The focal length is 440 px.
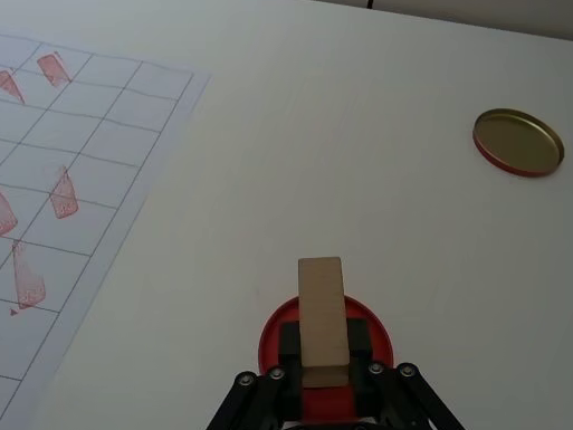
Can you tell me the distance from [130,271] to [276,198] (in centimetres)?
9.2

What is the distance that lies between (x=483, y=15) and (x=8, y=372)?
439mm

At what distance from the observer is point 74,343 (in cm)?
21.5

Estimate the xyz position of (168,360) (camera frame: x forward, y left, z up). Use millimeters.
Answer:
(212, 56, -69)

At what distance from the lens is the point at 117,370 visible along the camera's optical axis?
20.8 cm

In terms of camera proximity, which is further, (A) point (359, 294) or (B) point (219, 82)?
(B) point (219, 82)

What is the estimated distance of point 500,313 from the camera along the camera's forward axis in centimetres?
23.4

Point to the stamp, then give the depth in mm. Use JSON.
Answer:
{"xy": [323, 313], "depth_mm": 167}

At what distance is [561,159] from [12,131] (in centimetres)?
36.1

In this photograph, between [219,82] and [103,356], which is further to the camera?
[219,82]

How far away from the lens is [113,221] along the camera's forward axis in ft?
0.83

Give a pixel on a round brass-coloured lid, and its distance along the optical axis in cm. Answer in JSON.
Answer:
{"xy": [518, 141], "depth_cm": 30.5}

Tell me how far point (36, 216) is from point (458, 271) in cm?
24.1

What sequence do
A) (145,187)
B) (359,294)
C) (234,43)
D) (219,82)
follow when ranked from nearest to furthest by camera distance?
(359,294) → (145,187) → (219,82) → (234,43)

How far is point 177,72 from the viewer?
12.80 inches

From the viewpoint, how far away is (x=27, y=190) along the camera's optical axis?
0.857ft

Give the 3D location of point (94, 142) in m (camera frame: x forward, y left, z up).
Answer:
(0.284, 0.121, 0.046)

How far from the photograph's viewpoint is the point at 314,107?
0.31 metres

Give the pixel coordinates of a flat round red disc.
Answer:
(274, 338)

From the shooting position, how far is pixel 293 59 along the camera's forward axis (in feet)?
1.12
